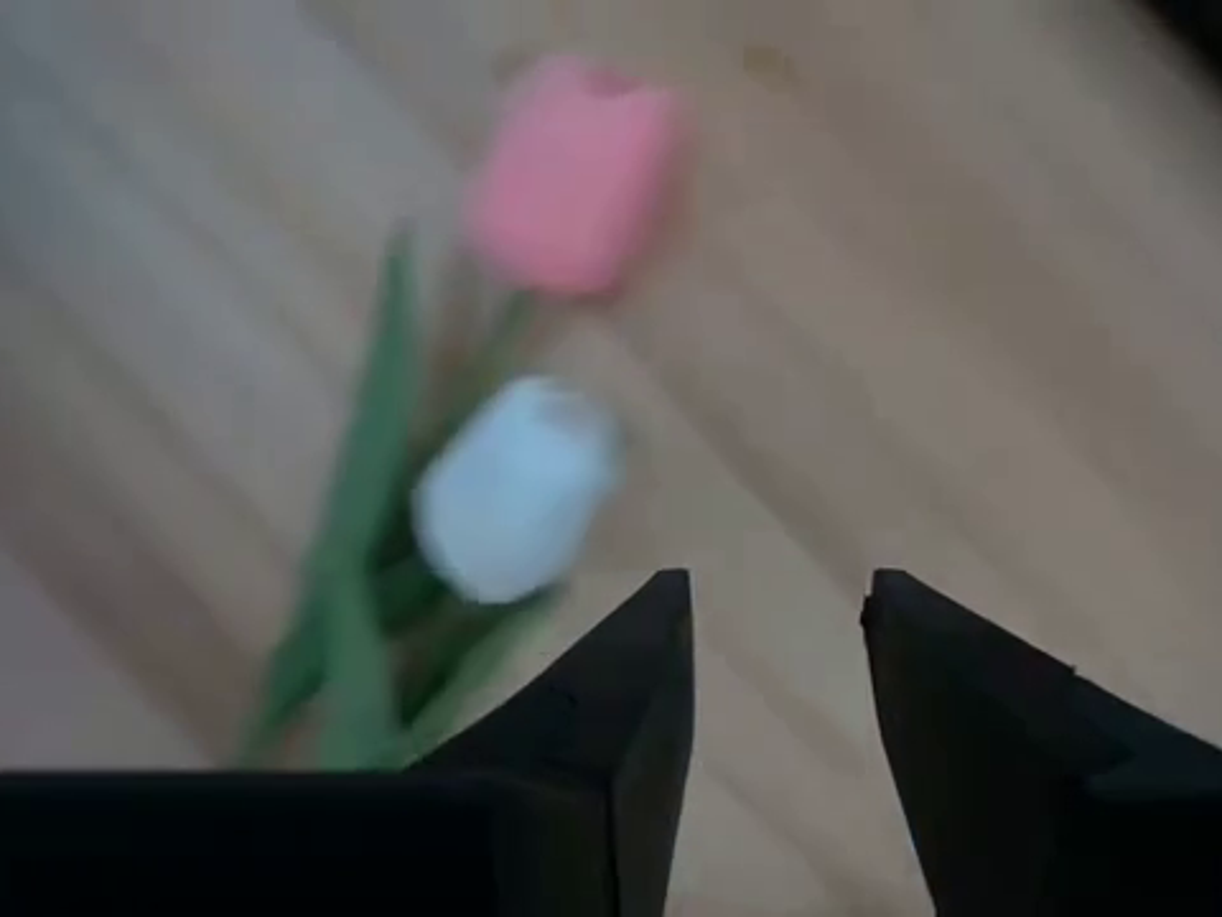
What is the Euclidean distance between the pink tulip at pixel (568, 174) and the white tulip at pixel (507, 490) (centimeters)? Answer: They're about 6.4 centimeters apart.
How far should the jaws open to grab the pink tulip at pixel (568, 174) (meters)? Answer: 0.039 meters
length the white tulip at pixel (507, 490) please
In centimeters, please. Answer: I'd say 5.0 centimeters.
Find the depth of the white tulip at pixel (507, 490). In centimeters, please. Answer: Depth: 16.6 centimeters.
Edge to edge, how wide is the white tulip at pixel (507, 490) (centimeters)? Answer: Around 3.6 centimeters, I'd say.
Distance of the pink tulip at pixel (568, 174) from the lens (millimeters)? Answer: Around 166 millimeters.
